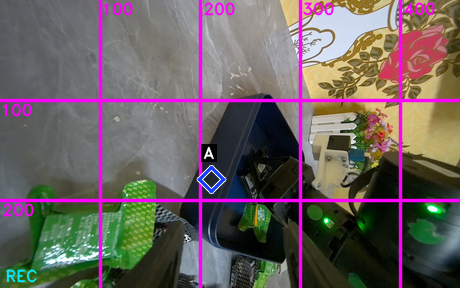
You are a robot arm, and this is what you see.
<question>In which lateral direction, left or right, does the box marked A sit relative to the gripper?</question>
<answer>With respect to the fingers, the box marked A is located on the left.</answer>
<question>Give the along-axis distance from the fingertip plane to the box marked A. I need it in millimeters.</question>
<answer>The axial distance from the jaws to the box marked A is 81 millimetres.</answer>
